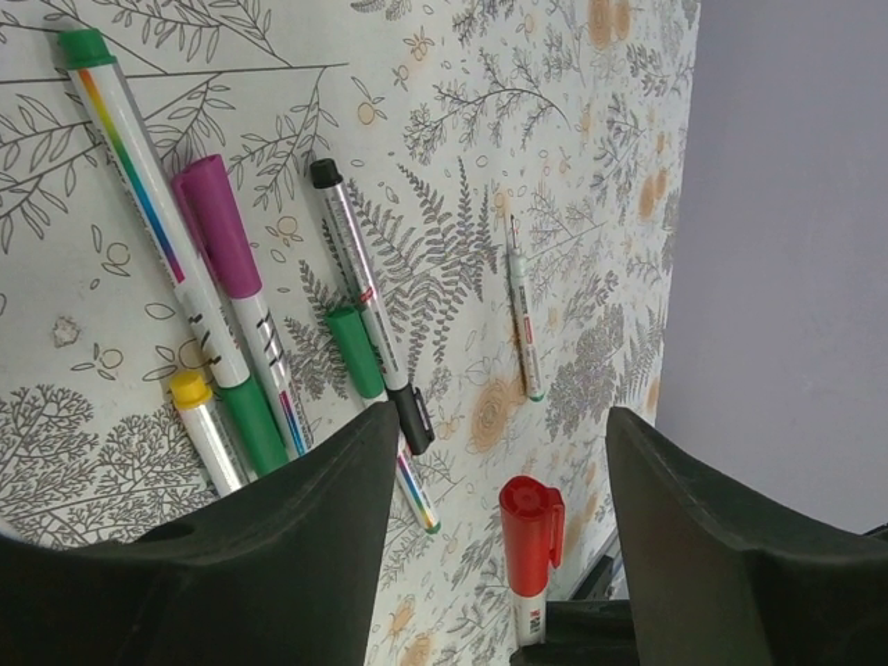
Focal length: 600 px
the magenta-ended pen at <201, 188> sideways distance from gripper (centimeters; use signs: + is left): +8.5
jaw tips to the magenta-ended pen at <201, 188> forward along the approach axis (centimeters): 5.7
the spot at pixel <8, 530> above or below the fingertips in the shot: below
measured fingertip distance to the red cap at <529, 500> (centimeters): 2.3
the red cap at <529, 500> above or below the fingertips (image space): below
